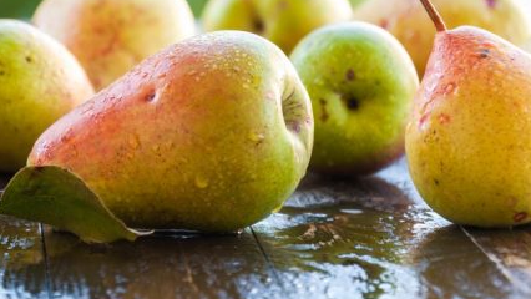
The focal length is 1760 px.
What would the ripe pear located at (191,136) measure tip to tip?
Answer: 9.4 centimeters
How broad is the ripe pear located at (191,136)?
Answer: 6.2 centimeters
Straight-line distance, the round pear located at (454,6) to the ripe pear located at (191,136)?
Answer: 21.9 centimeters
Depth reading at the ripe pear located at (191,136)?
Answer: 56.6 centimeters
